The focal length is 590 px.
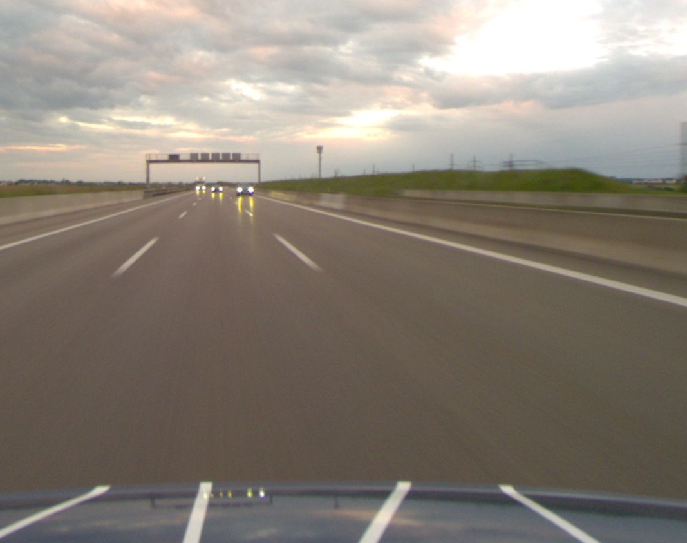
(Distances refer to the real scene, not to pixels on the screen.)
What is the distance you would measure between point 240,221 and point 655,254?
16650mm

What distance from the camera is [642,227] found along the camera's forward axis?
414 inches

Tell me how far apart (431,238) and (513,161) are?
62371mm

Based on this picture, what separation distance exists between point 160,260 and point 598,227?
835 centimetres

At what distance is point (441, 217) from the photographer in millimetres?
18491

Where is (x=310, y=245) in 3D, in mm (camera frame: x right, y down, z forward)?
(-965, -675, 14982)

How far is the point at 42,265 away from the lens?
11483 millimetres

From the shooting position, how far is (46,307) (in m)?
7.57

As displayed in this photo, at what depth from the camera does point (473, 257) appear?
12574mm

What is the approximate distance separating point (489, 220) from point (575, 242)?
351cm

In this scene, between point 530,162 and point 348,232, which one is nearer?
point 348,232

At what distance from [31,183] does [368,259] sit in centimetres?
3299

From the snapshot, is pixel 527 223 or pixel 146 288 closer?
pixel 146 288

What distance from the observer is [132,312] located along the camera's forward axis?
7.36 meters

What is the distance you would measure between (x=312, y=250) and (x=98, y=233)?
9402 millimetres

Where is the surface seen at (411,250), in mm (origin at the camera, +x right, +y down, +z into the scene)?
(1330, -521, 13790)

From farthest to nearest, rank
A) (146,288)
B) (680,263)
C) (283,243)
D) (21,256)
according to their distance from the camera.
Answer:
(283,243), (21,256), (680,263), (146,288)

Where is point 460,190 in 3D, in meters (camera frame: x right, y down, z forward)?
(11.04, -8.39, 63.28)

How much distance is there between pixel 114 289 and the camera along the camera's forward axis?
8.89m

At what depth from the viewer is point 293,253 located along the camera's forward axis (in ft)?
43.9

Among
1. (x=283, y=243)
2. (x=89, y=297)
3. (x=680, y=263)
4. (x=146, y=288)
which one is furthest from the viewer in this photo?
(x=283, y=243)

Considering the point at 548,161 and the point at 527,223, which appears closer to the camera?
the point at 527,223

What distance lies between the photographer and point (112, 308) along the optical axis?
298 inches
